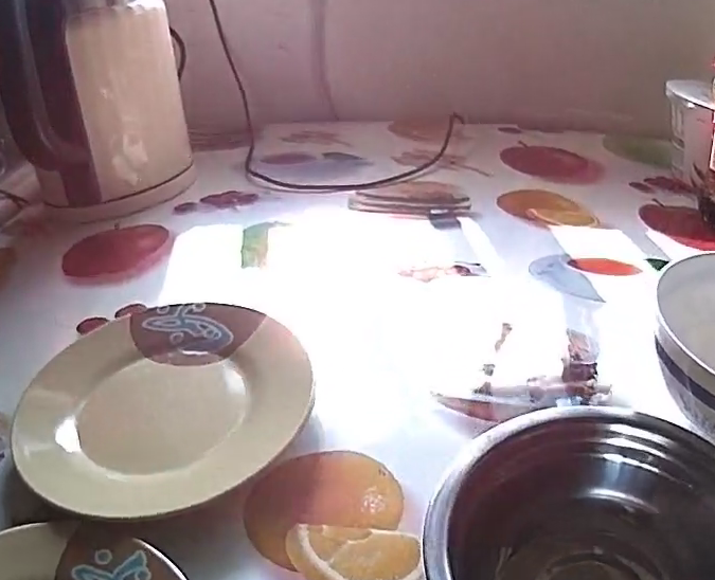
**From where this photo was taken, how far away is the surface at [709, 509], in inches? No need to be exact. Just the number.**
8

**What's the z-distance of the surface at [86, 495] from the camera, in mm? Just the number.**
244

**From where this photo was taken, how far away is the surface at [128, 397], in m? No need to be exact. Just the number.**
0.31

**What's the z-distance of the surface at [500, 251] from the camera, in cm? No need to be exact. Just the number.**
43

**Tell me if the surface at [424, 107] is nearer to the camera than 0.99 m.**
yes

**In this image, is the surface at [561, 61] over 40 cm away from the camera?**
yes

